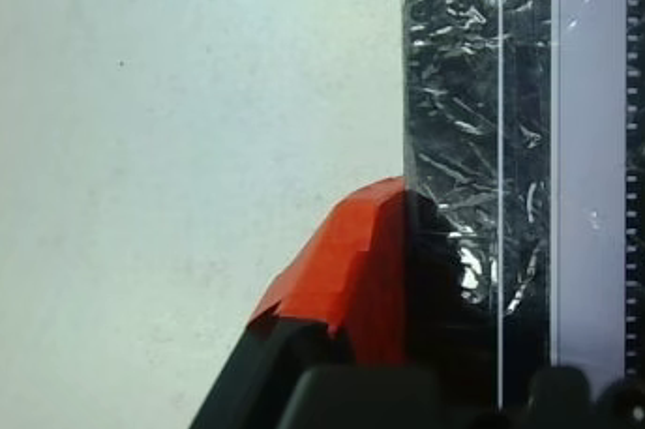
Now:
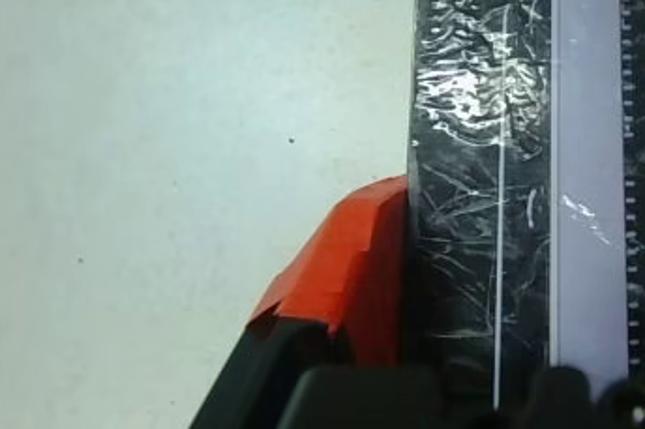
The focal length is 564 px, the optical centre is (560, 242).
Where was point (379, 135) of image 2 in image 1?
out of view
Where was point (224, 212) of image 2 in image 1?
[256, 33]
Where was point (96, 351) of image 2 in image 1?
[133, 152]
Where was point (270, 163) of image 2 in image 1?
out of view
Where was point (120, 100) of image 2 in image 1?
out of view
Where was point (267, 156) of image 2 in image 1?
out of view
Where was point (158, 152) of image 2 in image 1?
out of view
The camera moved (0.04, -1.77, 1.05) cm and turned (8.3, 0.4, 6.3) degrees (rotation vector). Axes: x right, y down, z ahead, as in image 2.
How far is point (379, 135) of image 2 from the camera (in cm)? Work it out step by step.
Same point in image 1: out of view, so can't triangulate
Estimated depth: about 16.0 cm
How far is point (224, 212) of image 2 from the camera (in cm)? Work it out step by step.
Same point in image 1: (256, 33)
Lens distortion: small
Corrected for the turn = (256, 33) rotated by (-8.3, -0.4, -6.3) degrees = (246, 154)
Disparity in y = 154 - 212 = -58 px
Pixels from centre = 154 - 242 = -88 px
Depth = (focal length * move down - pixels from centre * move ahead) / disparity = (564 * (-1.77) - (-88) * 1.05) / (-58) = (-998.28 - (-92.4)) / (-58) = -905.88 / (-58) = 15.6 cm
